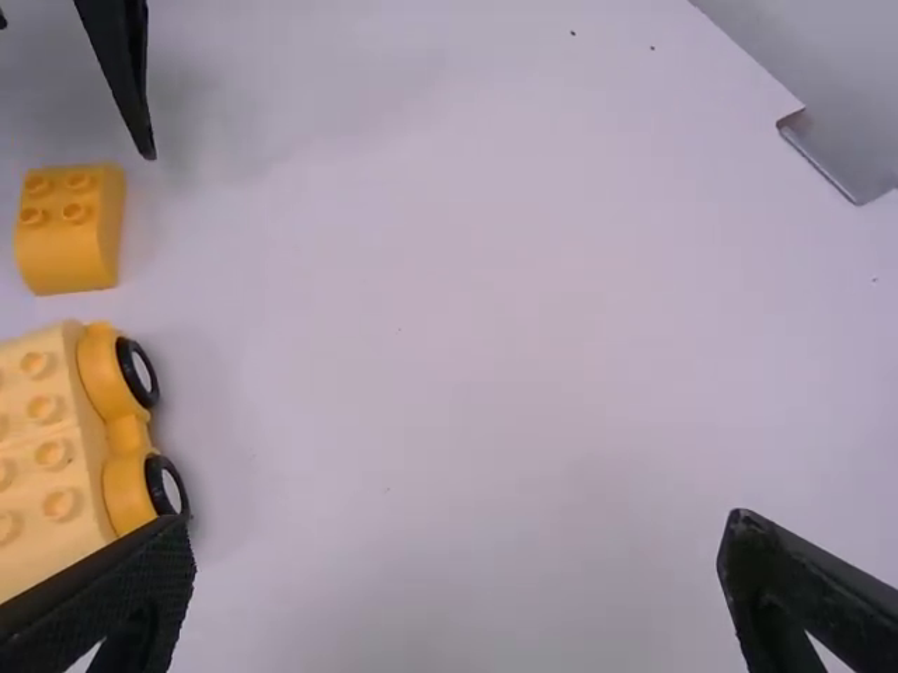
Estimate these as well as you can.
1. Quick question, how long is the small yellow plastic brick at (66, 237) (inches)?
2.2
